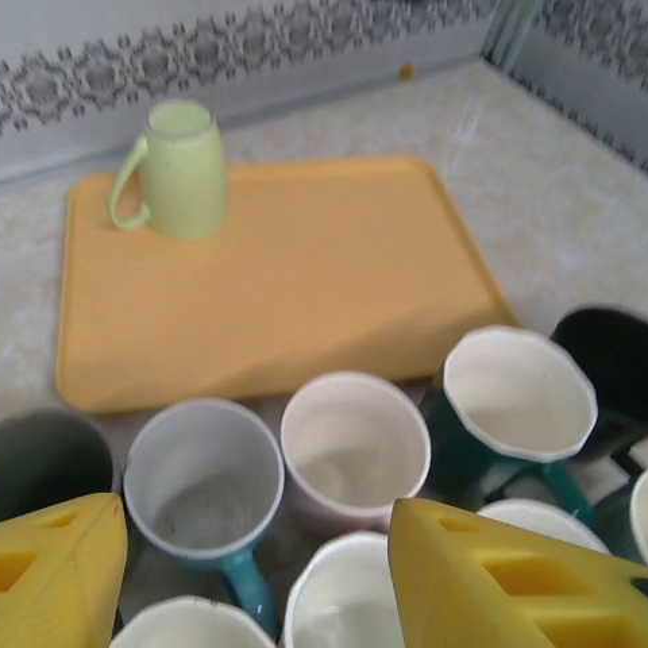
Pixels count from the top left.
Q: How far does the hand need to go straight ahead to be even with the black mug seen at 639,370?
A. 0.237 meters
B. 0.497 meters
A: A
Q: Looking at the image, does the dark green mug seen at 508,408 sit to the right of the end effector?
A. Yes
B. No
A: A
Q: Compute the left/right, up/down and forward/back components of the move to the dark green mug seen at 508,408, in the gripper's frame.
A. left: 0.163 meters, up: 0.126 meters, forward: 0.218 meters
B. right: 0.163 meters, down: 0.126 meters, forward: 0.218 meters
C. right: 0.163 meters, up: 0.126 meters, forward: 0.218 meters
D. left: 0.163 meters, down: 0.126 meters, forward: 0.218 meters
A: B
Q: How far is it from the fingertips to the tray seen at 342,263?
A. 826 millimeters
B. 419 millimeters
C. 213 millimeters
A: B
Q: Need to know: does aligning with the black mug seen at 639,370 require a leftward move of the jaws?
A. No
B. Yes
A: A
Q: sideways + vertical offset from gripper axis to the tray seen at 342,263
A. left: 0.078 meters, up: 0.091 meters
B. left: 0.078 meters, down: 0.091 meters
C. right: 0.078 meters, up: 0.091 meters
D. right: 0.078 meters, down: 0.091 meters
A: D
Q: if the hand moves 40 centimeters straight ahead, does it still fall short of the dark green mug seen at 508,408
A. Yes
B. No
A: B
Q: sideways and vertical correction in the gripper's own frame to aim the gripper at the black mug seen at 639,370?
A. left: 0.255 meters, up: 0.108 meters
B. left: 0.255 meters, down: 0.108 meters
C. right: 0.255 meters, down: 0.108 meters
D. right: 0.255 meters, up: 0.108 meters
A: C
